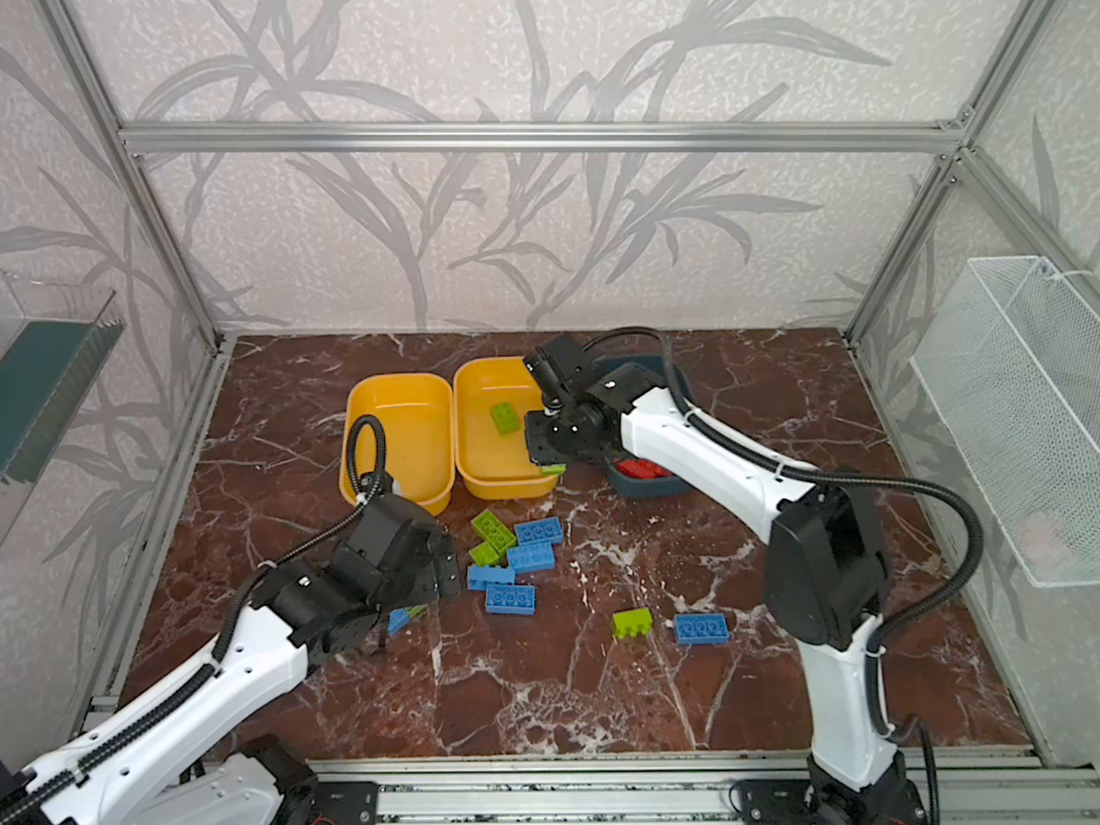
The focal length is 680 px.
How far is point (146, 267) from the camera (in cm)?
107.5
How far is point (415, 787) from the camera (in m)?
0.781
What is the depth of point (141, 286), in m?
1.065
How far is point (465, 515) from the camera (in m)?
0.990
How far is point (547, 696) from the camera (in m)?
0.836
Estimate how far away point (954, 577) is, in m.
0.518
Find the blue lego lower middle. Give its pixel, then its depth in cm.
(498, 600), 90.2 cm
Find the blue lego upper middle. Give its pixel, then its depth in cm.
(528, 557), 93.8 cm
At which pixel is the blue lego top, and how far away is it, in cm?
(541, 531), 95.9 cm
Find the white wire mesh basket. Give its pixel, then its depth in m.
(1081, 492), 0.767 m
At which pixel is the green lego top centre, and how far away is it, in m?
(496, 538), 0.953 m
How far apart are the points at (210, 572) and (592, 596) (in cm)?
52.8
